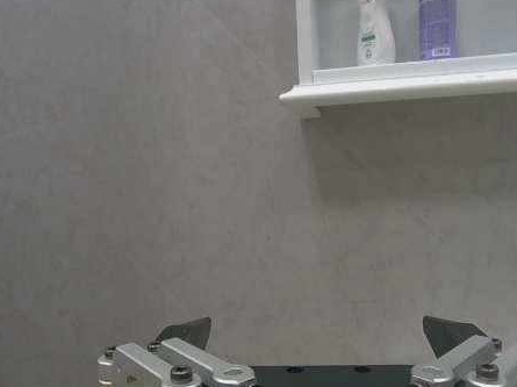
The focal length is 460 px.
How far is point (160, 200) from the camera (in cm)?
72.8
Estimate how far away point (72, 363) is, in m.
0.784
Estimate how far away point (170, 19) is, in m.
0.702
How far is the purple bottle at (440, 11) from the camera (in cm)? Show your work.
Physical size: about 4.2 cm
Endpoints: (419, 12), (455, 11)
Size in the image = sqrt((455 - 419)^2 + (12 - 11)^2) = 36 px
Distance from the camera = focal length * physical size / size in the image = 460 * 4.2 / 36 = 53.7 cm
